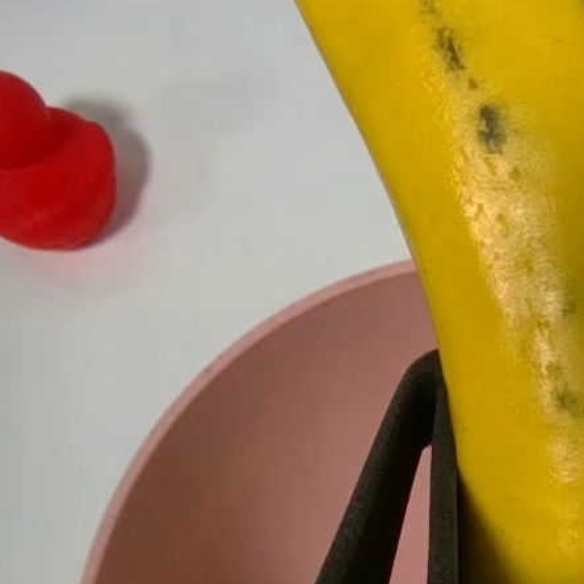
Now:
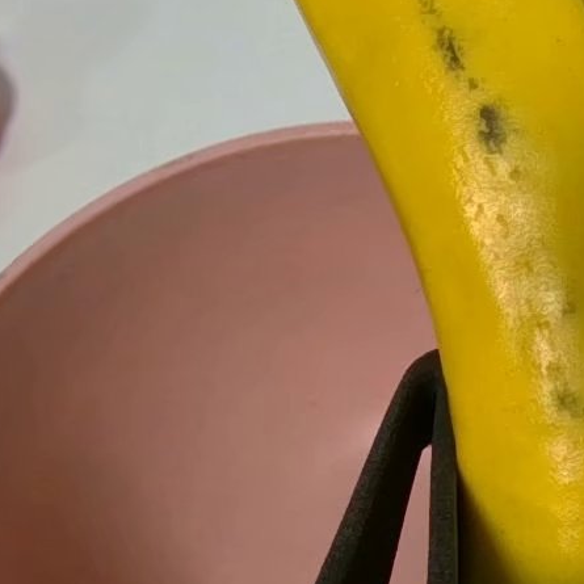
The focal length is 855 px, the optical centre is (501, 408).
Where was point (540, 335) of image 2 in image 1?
moved
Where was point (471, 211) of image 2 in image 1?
moved
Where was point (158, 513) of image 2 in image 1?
[296, 567]
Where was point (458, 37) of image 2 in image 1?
moved
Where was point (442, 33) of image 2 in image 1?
moved
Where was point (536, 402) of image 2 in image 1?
moved
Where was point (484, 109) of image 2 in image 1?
moved
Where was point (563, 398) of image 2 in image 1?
moved
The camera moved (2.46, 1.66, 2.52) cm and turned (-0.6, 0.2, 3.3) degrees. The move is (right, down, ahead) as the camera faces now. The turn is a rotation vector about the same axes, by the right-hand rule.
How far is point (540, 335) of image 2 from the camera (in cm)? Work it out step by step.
Match in image 1: it moved, so can't triangulate
Depth: about 8.4 cm
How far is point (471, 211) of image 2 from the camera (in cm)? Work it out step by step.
Match in image 1: it moved, so can't triangulate
Depth: about 8.3 cm
